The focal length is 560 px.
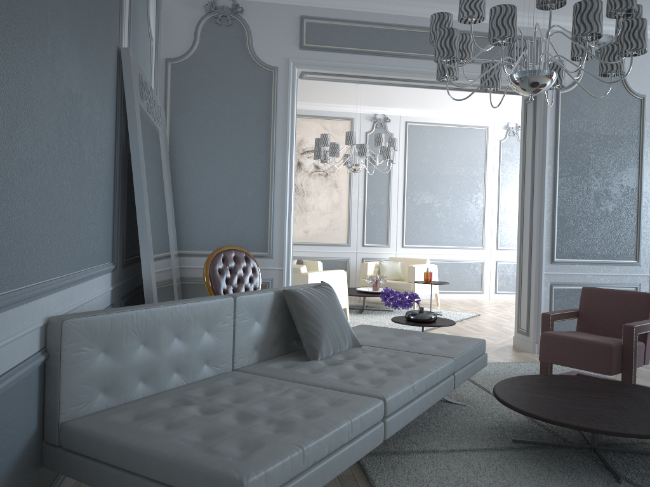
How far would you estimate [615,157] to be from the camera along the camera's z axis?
4.72m

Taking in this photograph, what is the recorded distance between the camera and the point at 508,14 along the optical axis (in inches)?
92.6

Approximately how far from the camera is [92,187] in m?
2.23

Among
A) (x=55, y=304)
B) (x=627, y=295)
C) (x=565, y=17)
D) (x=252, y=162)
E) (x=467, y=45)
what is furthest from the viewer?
(x=565, y=17)

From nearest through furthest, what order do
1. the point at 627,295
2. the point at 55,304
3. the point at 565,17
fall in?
the point at 55,304 < the point at 627,295 < the point at 565,17

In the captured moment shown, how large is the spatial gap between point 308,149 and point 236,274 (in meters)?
4.31

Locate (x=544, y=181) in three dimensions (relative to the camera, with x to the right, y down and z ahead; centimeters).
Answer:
(180, -43, 461)

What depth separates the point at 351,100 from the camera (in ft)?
25.2

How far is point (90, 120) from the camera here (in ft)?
7.10

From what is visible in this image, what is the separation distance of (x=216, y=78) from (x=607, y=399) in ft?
10.7

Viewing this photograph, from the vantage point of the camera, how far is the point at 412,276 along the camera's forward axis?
703 centimetres

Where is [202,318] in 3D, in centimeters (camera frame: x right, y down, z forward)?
(-47, 33, 218)

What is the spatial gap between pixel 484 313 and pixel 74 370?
5.87 metres

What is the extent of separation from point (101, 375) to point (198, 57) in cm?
295

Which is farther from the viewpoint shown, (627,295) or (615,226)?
(615,226)

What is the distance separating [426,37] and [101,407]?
3.69 meters

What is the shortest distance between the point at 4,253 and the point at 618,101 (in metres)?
4.79

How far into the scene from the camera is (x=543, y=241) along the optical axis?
15.1 feet

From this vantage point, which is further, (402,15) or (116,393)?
(402,15)

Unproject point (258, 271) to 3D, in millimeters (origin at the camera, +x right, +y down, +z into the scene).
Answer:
(-487, 277, 4095)

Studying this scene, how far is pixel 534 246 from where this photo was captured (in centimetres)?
465

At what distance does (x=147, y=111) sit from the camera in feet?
10.3
